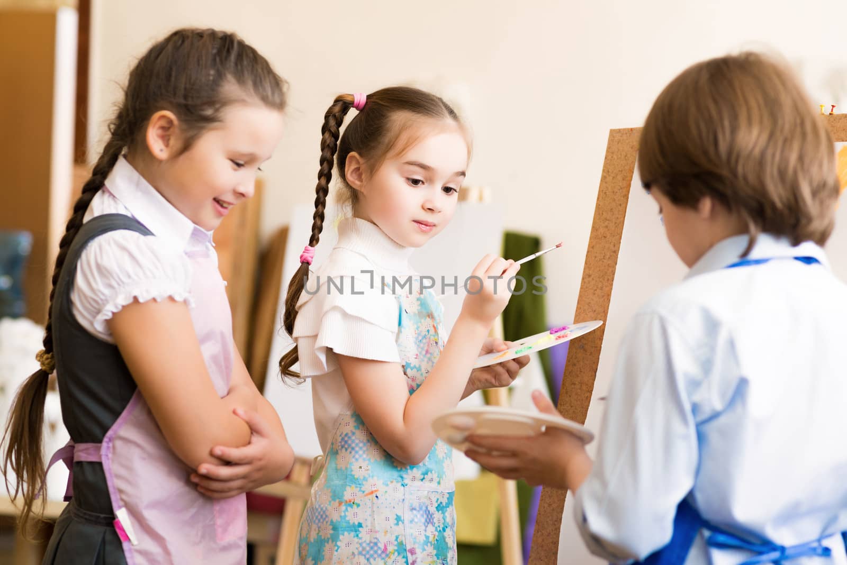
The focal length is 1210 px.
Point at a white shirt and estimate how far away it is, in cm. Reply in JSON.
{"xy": [348, 315], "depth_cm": 176.8}
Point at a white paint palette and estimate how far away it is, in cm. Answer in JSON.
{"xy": [538, 342], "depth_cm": 184.2}
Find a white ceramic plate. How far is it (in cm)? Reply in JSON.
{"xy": [499, 425], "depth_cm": 153.8}
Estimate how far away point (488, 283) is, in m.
1.79
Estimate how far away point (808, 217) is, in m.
1.48
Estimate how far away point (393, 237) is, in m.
1.87
